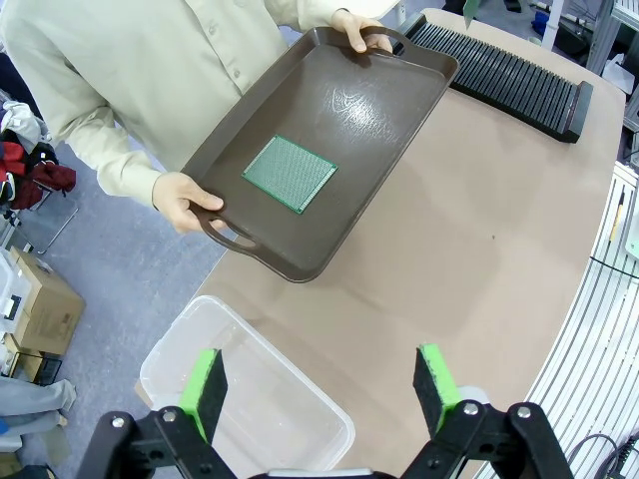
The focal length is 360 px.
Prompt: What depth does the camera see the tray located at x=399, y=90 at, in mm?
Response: Its depth is about 501 mm.

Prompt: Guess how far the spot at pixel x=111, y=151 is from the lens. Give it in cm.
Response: Roughly 49.7 cm.

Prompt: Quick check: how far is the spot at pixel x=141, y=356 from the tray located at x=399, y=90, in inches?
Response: Straight line: 63.8 in.

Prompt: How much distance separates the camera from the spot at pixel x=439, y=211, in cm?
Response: I'd estimate 61.5 cm.

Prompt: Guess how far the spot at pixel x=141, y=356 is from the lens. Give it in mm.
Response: 1535 mm or so.

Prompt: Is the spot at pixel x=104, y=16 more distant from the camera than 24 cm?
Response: yep

